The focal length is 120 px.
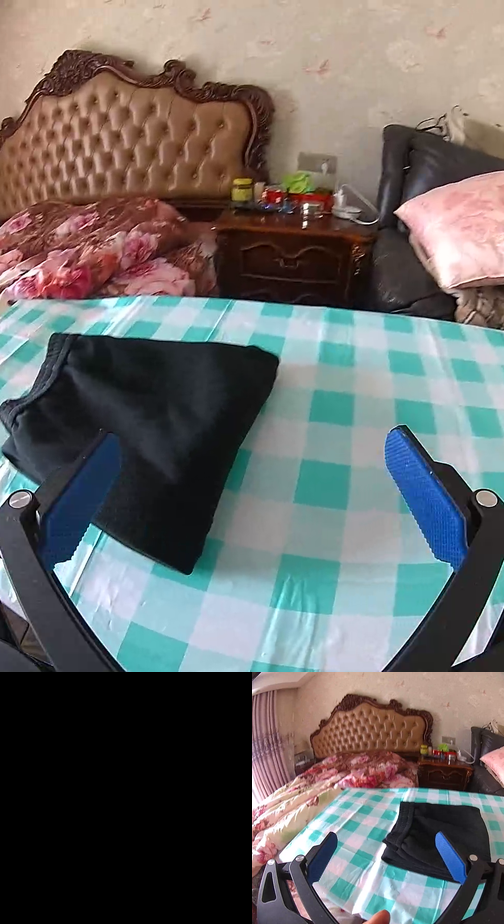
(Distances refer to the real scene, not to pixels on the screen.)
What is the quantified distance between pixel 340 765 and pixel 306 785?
459 mm

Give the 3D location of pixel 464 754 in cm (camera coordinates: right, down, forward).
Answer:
(94.7, -49.6, 101.3)

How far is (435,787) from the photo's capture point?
1115mm

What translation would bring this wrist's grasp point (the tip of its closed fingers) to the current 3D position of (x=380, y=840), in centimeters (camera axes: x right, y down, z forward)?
(-0.5, 10.4, 24.9)

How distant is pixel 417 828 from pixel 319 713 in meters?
2.345

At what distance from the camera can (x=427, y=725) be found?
1120mm

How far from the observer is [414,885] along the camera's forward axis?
0.751 feet

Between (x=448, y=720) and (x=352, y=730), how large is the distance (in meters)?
1.293

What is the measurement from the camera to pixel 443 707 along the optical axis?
0.952 m

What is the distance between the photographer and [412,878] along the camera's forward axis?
246 millimetres

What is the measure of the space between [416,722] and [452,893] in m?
1.498

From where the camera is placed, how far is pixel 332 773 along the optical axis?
116.2 cm

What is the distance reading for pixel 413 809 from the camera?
0.349 meters

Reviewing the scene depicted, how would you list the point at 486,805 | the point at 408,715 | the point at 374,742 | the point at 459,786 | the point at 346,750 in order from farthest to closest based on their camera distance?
1. the point at 346,750
2. the point at 374,742
3. the point at 408,715
4. the point at 459,786
5. the point at 486,805

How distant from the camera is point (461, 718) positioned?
0.926m

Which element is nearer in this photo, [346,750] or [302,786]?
[302,786]

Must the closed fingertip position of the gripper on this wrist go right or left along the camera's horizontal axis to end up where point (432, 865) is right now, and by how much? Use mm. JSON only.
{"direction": "right", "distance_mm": 105}

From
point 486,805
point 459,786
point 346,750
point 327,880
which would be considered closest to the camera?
point 327,880

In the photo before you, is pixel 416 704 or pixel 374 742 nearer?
pixel 416 704

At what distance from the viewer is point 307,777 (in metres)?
1.161

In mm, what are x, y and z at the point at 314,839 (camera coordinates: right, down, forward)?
(-254, 162, 406)

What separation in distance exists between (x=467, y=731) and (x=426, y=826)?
1461 mm

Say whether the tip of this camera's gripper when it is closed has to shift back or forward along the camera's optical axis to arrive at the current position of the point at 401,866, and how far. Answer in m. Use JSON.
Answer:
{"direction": "forward", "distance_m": 0.148}

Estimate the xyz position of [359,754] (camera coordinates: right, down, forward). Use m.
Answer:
(-0.246, -0.567, 1.478)

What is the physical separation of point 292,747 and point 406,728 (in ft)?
7.244

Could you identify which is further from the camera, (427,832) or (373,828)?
(373,828)

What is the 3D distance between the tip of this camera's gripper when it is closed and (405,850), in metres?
0.158
